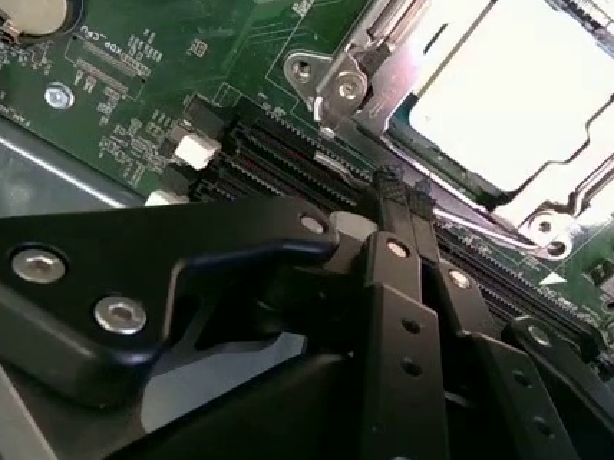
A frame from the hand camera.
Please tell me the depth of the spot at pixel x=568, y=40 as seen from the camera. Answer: It's 132 mm away.
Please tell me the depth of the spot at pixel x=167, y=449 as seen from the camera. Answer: It's 63 mm away.
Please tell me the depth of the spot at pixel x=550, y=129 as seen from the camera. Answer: It's 145 mm away.
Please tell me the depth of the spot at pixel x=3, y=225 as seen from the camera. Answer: It's 80 mm away.
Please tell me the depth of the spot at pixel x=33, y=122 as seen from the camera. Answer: It's 172 mm away.
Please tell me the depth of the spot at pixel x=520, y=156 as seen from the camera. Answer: It's 150 mm away.
